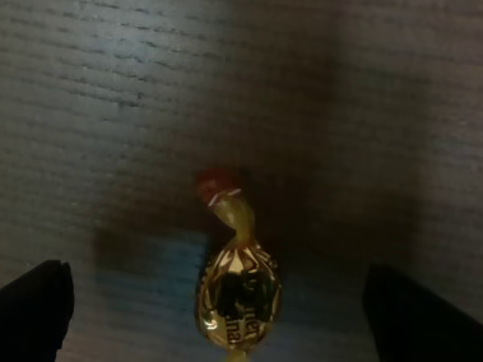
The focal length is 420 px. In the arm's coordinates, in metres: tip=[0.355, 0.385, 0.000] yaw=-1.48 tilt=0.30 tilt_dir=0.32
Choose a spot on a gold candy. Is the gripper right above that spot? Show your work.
Gold candy: at (236, 286)
Going straight down, the gripper lands at: (224, 264)
Offset right in the image ≈ 0.003 m
Offset up in the image ≈ -0.005 m
Image right, in the arm's axes = (cos(yaw), sin(yaw)) = (cos(-1.48), sin(-1.48)) = (0.091, -0.996)
Image up, in the arm's axes = (-sin(yaw), cos(yaw)) = (0.996, 0.091)
Move = offset right × image right + offset up × image up = 0.003 × (0.091, -0.996) + (-0.005) × (0.996, 0.091) = (-0.005, -0.003) m
Target = tip + move = (0.355, 0.385) + (-0.005, -0.003) = (0.350, 0.382) m
Distance to move = √((-0.005)² + (-0.003)²) = 0.006 m
Lined up (within 0.02 m)? 0.006 < 0.02, so yes
